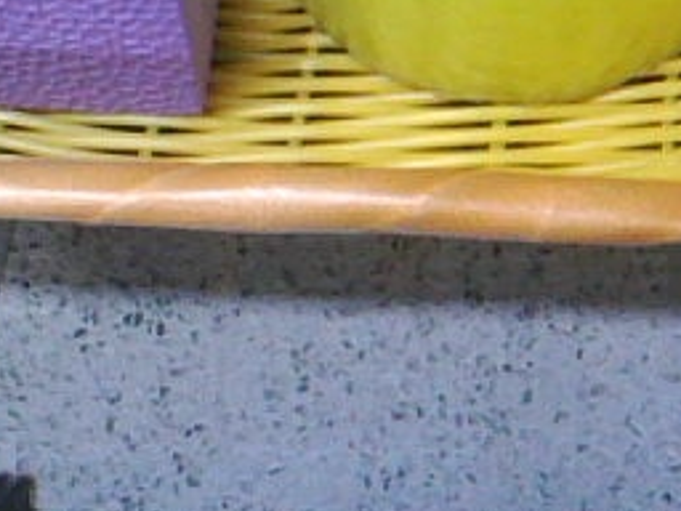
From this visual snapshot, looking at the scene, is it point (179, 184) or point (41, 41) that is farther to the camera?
point (41, 41)

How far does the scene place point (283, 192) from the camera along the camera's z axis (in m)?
0.21

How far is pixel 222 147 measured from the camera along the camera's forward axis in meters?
0.28

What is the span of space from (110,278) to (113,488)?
4.4 cm

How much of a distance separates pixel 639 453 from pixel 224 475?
3.15 inches

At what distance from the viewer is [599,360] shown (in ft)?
0.85

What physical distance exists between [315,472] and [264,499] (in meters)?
0.01

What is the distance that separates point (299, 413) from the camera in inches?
10.24

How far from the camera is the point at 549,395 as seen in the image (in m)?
0.26

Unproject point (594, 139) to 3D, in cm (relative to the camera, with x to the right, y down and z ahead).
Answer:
(5.4, -2.4, 27.3)

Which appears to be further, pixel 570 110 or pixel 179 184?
pixel 570 110

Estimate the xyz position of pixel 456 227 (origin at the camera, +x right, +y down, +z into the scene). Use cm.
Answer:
(1.8, -0.4, 20.7)

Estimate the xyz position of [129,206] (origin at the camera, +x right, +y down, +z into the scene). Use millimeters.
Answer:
(-33, -8, 210)

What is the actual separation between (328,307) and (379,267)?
0.01 metres

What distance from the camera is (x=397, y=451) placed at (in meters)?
0.26

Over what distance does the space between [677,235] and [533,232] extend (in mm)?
23

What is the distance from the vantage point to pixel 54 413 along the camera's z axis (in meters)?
0.27

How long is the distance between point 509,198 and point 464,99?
0.07m

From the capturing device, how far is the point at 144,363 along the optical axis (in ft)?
0.88

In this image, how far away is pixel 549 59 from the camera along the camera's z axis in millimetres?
258
